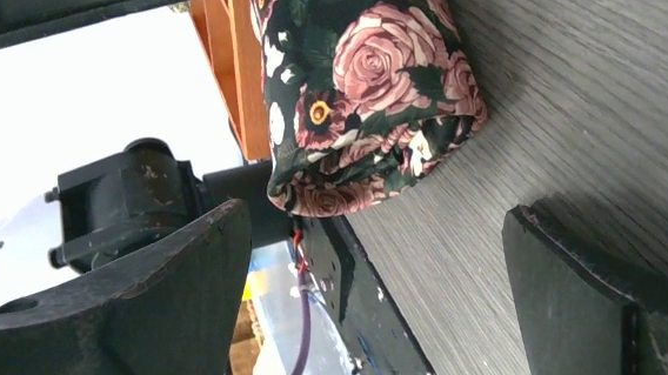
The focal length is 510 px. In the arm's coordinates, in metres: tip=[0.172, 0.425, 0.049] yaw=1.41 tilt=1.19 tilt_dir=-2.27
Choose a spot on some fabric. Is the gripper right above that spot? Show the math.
Fabric: at (373, 101)
Spot straight below the gripper: (484, 192)
Offset right in the picture ≈ 0.009 m (as if seen from straight overhead; perspective puts the point's pixel left of the landing spot)
Offset up in the picture ≈ 0.038 m
Picture right, in the arm's axes = (cos(yaw), sin(yaw)) = (cos(1.41), sin(1.41)) = (0.160, 0.987)
Picture up, in the arm's axes = (-sin(yaw), cos(yaw)) = (-0.987, 0.160)
Move = offset right × picture right + offset up × picture up = 0.009 × (0.160, 0.987) + 0.038 × (-0.987, 0.160) = (-0.036, 0.015) m
New position = tip + move = (0.172, 0.425) + (-0.036, 0.015) = (0.136, 0.440) m
Length of the move = √((-0.036)² + 0.015²) = 0.039 m
Lined up (within 0.02 m)? 0.039 ≥ 0.02, so no
